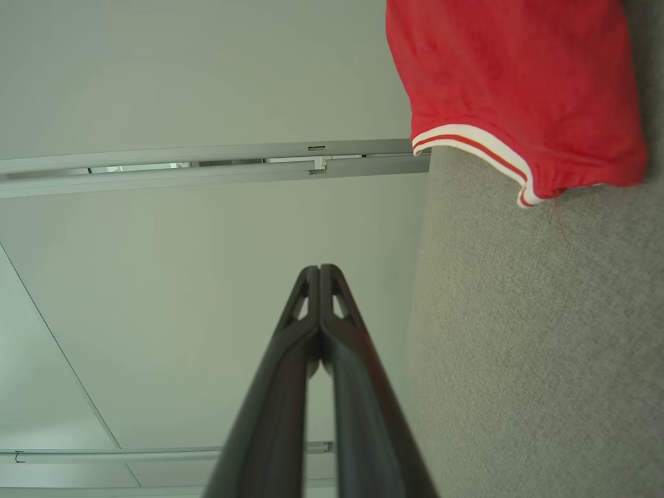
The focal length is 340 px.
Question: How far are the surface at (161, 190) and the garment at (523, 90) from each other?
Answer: approximately 22.3 inches

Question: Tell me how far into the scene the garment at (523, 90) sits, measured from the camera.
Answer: approximately 5.7 inches

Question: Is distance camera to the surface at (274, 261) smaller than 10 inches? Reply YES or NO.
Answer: NO

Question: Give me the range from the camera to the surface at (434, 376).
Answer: approximately 13.2 inches

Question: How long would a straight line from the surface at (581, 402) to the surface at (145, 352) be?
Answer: approximately 31.3 inches

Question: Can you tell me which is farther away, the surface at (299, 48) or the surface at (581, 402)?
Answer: the surface at (299, 48)

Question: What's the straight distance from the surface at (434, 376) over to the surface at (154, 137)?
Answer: approximately 21.0 inches

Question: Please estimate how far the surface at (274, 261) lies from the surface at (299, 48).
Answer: approximately 14.5 inches

